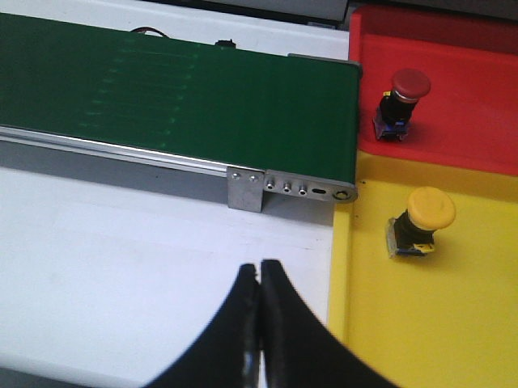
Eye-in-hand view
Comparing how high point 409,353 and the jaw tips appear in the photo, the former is lower.
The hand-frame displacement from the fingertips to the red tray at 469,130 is 24cm to the right, 3cm down and 36cm forward.
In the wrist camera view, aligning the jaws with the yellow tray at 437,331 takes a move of 15cm to the right and 16cm down.
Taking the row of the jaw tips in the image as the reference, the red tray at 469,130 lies above it.
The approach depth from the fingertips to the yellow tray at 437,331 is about 18cm.
